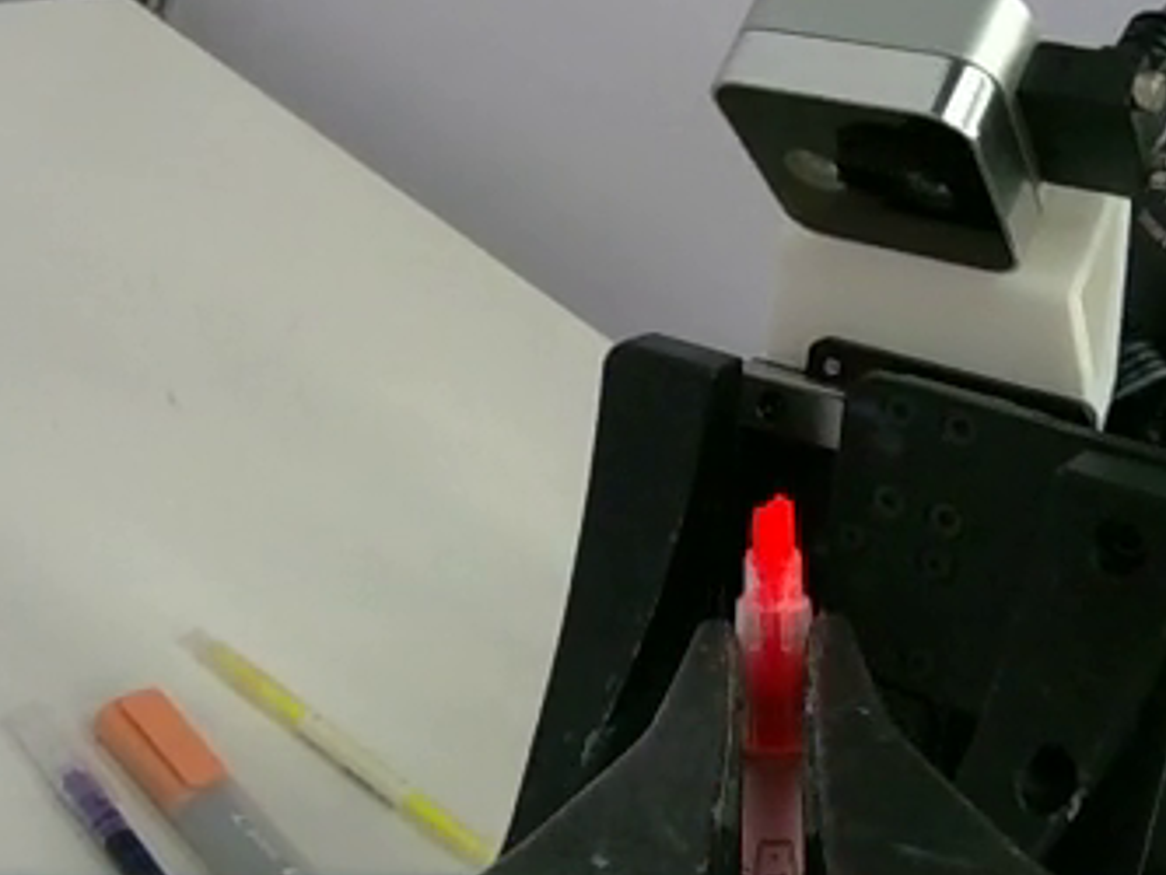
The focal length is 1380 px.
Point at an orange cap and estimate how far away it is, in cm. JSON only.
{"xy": [141, 726], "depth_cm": 45.2}
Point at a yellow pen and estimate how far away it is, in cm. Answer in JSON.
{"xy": [218, 656], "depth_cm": 50.9}
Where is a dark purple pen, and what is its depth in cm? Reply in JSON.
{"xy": [40, 736], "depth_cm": 44.6}
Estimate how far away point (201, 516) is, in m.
0.558
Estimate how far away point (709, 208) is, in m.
0.875
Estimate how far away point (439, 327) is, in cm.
76.1
